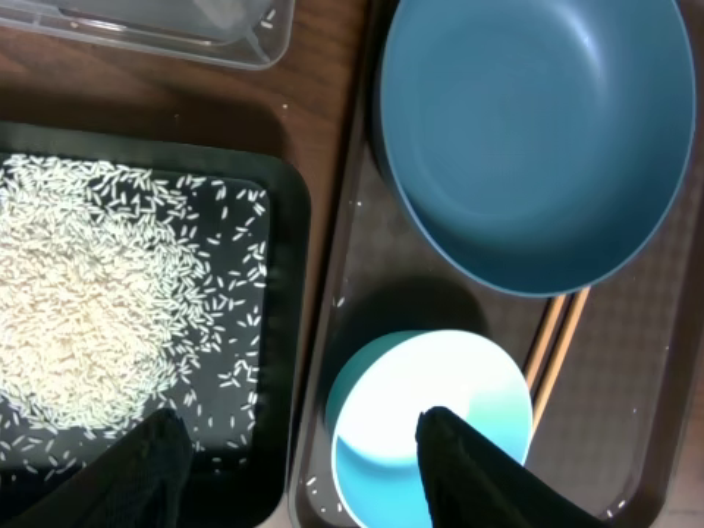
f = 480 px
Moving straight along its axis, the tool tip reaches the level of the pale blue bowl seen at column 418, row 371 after 16.1 cm.
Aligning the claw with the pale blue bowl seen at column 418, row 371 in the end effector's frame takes 7.4 cm to the right and 11.3 cm down.
